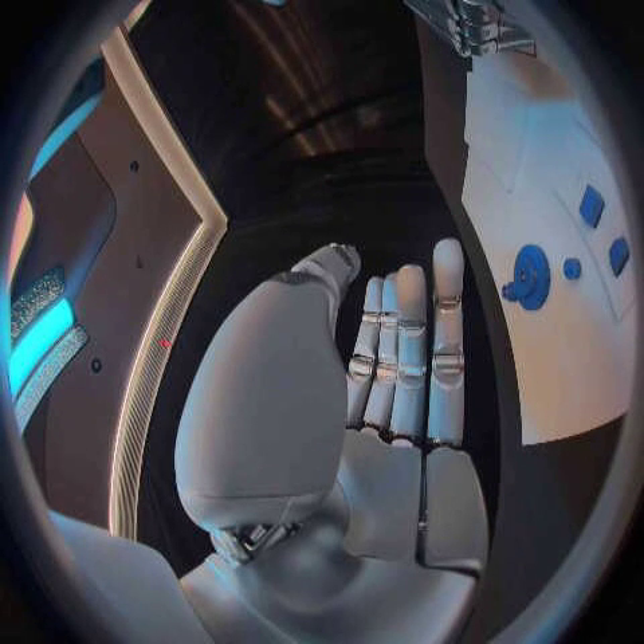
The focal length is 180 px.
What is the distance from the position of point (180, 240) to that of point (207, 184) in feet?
1.535

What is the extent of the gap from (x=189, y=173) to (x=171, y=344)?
112.6 centimetres

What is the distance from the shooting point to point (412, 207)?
0.781 meters

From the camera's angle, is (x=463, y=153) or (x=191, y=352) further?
(x=191, y=352)

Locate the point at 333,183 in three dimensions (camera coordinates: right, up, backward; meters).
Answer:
(0.061, 0.727, -1.054)

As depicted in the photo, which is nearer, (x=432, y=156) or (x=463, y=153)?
(x=463, y=153)

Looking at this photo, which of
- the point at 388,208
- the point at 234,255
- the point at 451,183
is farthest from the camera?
the point at 234,255

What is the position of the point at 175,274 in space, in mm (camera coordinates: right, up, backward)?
(-1143, 289, -1091)

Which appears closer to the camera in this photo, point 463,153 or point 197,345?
point 463,153

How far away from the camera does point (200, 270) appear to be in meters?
1.258

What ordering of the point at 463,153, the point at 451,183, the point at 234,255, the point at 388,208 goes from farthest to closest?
the point at 234,255 → the point at 388,208 → the point at 451,183 → the point at 463,153

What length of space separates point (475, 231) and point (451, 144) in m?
0.193

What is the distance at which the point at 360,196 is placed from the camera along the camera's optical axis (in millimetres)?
931

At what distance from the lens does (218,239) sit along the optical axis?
53.52 inches

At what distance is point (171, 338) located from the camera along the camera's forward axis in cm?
109.0

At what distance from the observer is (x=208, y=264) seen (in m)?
1.307

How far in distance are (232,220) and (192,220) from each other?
0.365m

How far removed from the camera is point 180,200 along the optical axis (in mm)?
1052

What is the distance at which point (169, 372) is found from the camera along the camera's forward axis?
105.9cm

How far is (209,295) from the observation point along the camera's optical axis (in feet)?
3.746

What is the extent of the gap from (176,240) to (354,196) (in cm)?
134.4

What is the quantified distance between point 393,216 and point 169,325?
1607 millimetres

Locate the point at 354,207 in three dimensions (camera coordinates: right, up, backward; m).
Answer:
(0.170, 0.504, -0.913)
